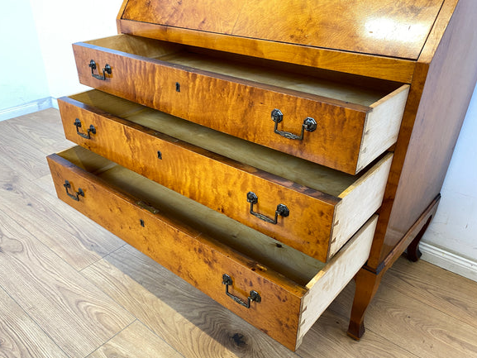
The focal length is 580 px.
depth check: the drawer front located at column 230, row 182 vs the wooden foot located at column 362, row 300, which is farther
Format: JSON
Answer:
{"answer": "wooden foot"}
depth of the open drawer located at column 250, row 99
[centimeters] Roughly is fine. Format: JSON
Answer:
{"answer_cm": 134}
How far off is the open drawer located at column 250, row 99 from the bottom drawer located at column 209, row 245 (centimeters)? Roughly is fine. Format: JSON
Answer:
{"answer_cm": 37}
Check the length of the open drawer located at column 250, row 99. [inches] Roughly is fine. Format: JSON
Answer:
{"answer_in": 32}
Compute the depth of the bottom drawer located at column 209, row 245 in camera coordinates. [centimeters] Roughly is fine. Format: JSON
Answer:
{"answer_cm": 143}
